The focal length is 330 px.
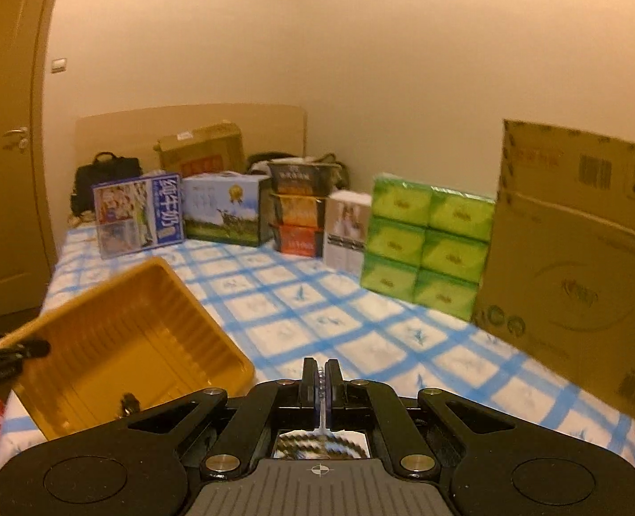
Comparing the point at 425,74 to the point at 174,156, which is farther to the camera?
the point at 174,156

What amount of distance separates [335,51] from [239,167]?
84.6cm

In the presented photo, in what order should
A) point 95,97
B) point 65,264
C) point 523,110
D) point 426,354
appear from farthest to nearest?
point 95,97, point 523,110, point 65,264, point 426,354

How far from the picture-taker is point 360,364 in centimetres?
48.7

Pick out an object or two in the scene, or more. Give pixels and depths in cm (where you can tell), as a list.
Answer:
- thin white pearl strand (322, 382)
- tray (134, 336): 39.4 cm
- black bracelet (127, 402)
- wooden door (0, 158)

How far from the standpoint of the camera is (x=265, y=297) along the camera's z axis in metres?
0.684

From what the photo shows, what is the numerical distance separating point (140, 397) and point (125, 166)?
145.0 cm

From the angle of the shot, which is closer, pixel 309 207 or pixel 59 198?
pixel 309 207

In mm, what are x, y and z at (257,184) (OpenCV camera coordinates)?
(-168, -211, 920)

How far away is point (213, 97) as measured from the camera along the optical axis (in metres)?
1.645

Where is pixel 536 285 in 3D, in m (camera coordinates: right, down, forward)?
(0.370, 0.039, 0.471)

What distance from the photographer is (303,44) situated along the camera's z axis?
1.774 meters

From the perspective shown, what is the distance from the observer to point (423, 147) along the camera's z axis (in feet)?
4.315

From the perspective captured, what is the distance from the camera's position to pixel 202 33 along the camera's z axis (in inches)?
58.08

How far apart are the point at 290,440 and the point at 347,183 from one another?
153.2 centimetres

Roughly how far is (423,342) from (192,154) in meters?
1.394

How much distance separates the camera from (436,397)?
80 millimetres

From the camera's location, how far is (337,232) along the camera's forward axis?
80.5cm
